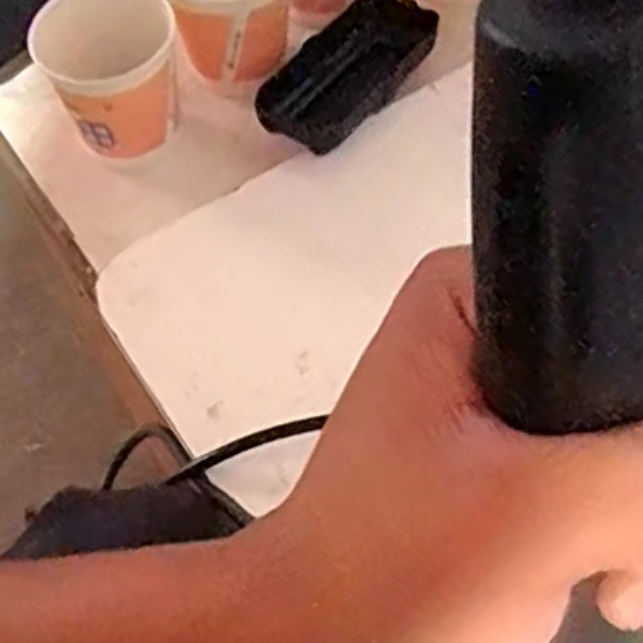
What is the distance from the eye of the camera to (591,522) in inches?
5.75

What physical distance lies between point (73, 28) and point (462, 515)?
14.70 inches

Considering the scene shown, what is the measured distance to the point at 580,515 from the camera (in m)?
0.15

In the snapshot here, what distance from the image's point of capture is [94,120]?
447mm

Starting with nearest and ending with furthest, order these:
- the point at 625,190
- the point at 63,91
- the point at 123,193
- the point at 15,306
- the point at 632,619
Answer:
the point at 625,190 < the point at 632,619 < the point at 63,91 < the point at 123,193 < the point at 15,306

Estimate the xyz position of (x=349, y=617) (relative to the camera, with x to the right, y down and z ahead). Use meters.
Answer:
(0.005, 0.056, 0.170)

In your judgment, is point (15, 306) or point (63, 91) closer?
point (63, 91)

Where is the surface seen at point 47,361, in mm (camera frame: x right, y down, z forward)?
(-357, 53, 1174)

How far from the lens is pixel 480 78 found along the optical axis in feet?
0.44

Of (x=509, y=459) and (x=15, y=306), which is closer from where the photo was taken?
(x=509, y=459)

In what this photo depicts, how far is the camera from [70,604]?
0.721 ft

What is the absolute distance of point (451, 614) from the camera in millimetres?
159

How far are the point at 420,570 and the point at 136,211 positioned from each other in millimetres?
358

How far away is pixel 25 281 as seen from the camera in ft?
4.10

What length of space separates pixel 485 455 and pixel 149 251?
1.025ft

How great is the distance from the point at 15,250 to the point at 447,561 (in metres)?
1.22

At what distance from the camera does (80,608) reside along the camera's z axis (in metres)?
0.22

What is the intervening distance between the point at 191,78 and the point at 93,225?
93 millimetres

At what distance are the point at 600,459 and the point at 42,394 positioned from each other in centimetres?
110.8

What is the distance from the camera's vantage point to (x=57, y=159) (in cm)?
48.7

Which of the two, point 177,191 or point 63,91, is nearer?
point 63,91

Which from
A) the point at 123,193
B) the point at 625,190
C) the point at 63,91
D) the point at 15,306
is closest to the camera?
the point at 625,190

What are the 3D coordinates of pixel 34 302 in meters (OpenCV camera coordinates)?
(-0.390, -0.026, 1.229)
